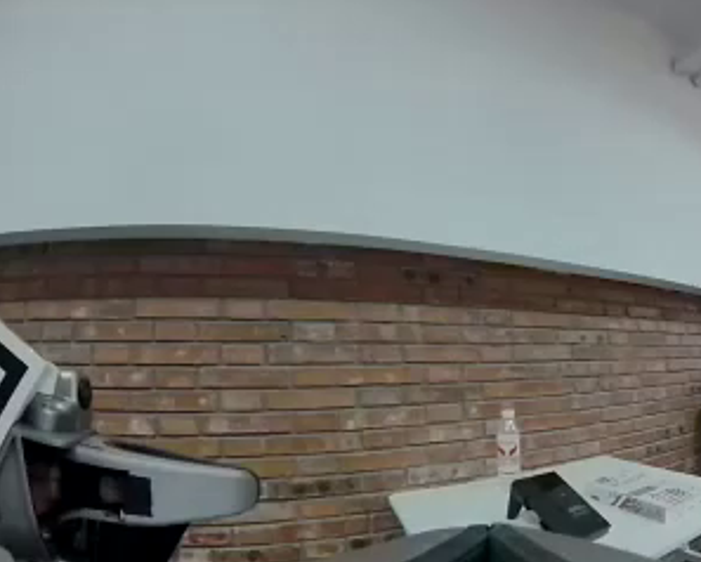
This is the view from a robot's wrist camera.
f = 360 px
Please determine whether the spot at pixel column 699, row 329 is closer to the camera than the spot at pixel column 326, row 197. True or false? Answer: false
How far from the camera would you say the spot at pixel column 345, row 142 is? Answer: About 100.6cm.
Which one is closer up, the spot at pixel column 482, row 308 or the spot at pixel column 223, row 461? Answer: The closer one is the spot at pixel column 223, row 461.
Where along the depth axis is the spot at pixel column 525, row 369, counting from the camera? Answer: The depth is 102.5cm.
What's the camera's distance to the spot at pixel column 263, row 345? Answer: Its depth is about 99.2cm.
Estimate the real-world distance between the spot at pixel column 699, row 329 and the spot at pixel column 326, row 197. Answer: approx 174.2cm
How distant is the spot at pixel column 345, row 142 from the spot at pixel column 223, row 461? Answer: 89.5cm or so.
The spot at pixel column 525, row 369 is how far from the spot at pixel column 263, row 345? Answer: Roughly 79.4cm in a straight line.
